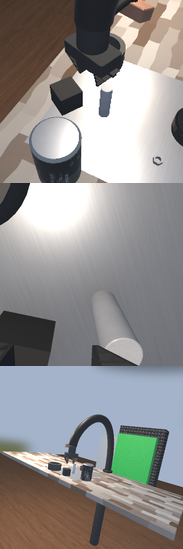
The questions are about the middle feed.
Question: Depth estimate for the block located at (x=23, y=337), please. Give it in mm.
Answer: About 160 mm.

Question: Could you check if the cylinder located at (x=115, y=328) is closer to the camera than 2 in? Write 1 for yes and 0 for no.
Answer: 0

